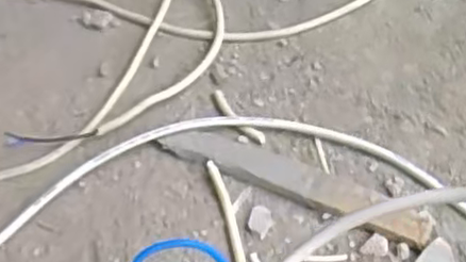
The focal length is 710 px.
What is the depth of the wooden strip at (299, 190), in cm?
61.9
